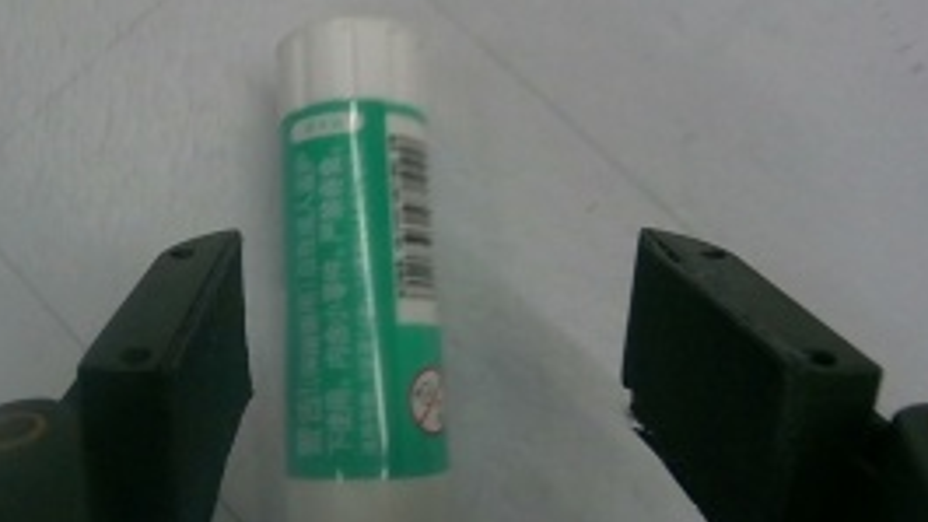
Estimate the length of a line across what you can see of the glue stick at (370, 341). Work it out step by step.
True size: about 2.3 cm
Opposite edges: (287, 343), (437, 340)
Apparent size = sqrt((437 - 287)^2 + (343 - 340)^2) = 150 px
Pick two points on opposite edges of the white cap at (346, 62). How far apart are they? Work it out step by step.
True size: about 2.3 cm
Opposite edges: (281, 68), (417, 57)
Apparent size = sqrt((417 - 281)^2 + (68 - 57)^2) = 136 px
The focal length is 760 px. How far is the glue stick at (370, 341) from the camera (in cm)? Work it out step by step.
Distance from the camera = focal length * true size / apparent size = 760 * 2.3 / 150 = 11.7 cm
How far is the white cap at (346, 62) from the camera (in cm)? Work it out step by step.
Distance from the camera = focal length * true size / apparent size = 760 * 2.3 / 136 = 12.9 cm
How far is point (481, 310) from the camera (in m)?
0.14
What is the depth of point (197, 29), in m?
0.15
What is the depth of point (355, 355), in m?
0.11
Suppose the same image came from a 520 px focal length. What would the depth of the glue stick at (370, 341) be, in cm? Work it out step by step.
Distance from the camera = focal length * true size / apparent size = 520 * 2.3 / 150 = 8.0 cm
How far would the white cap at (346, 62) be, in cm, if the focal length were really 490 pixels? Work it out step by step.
Distance from the camera = focal length * true size / apparent size = 490 * 2.3 / 136 = 8.3 cm
